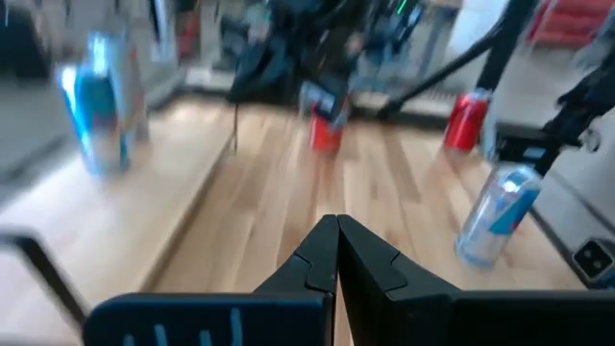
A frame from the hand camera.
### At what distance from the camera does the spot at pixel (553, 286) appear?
40.1 centimeters

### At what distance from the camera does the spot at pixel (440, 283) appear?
6.2 centimeters

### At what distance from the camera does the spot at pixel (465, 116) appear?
63.5 centimeters

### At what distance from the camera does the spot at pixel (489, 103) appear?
62.8 centimeters

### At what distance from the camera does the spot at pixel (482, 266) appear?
40.6 centimeters

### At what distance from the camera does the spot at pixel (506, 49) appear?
66.9 centimeters

